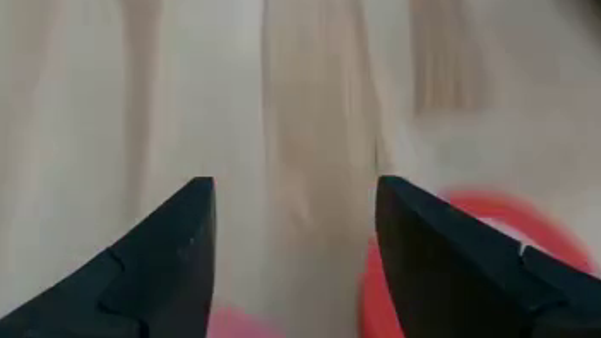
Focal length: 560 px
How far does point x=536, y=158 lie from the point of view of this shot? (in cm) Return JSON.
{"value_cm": 20.0}
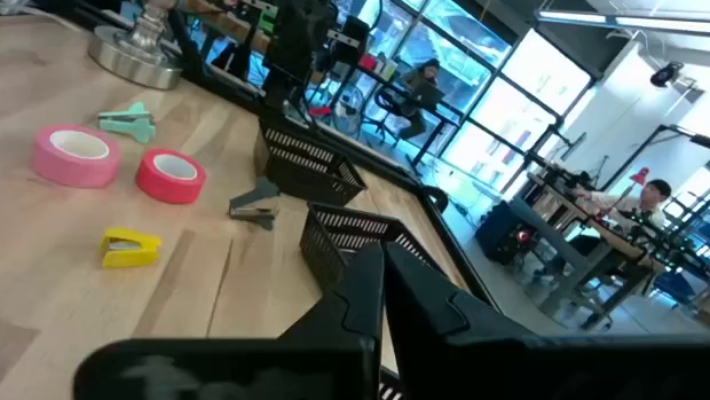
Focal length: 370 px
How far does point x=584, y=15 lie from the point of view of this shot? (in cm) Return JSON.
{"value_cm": 362.8}
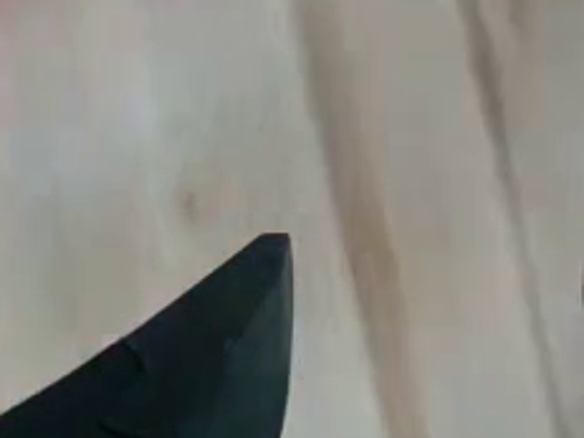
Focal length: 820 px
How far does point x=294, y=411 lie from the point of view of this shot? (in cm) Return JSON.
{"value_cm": 21.2}
